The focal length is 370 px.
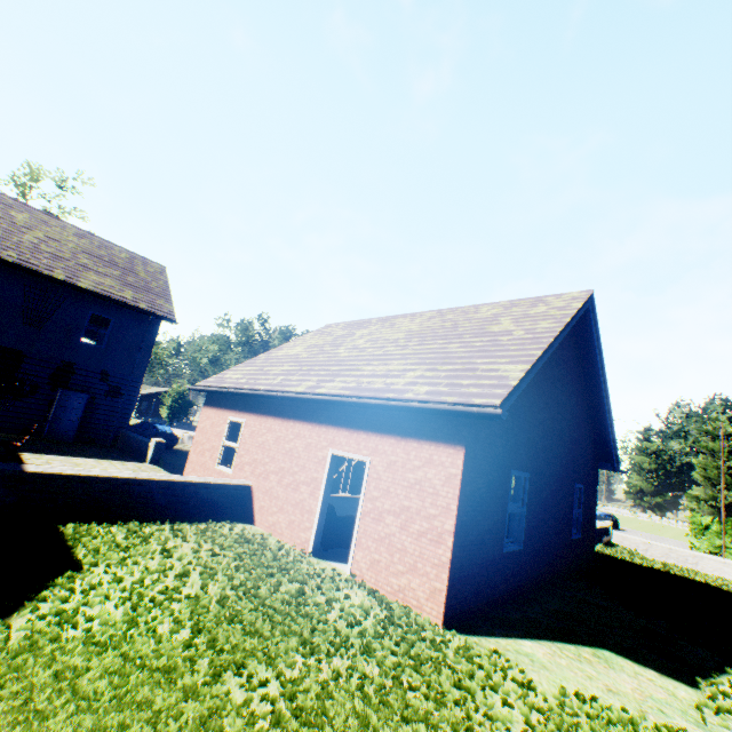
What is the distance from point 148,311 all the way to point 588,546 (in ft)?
70.9

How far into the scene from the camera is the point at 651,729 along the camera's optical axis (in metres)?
3.91

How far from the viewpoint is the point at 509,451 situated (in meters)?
7.45

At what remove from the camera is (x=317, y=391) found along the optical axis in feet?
28.5

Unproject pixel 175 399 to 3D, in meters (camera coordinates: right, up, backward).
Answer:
(-23.45, -4.15, -45.06)

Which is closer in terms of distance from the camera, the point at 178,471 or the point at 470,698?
the point at 470,698

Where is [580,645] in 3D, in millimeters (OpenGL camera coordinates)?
(3365, -4387, -5742)

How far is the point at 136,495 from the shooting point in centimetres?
781

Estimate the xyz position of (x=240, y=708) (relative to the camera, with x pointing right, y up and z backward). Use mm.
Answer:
(-1074, -2938, -3139)

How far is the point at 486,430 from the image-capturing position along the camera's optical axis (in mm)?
6699

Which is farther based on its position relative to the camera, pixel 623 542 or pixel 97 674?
pixel 623 542

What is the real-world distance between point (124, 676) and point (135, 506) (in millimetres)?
5363

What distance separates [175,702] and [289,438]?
6.31m

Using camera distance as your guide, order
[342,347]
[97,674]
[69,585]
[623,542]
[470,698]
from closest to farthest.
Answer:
[97,674] → [470,698] → [69,585] → [342,347] → [623,542]

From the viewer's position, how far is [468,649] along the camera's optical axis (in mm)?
4859

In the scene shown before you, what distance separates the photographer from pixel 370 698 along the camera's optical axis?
352cm

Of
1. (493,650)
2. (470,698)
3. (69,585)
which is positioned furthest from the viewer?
(493,650)

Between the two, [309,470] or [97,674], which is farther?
[309,470]

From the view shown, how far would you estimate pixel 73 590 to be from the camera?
4.45m

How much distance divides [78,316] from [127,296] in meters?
2.39

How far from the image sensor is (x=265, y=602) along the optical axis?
5137 mm

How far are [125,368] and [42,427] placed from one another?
4.04 m

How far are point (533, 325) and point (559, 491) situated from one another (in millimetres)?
4655
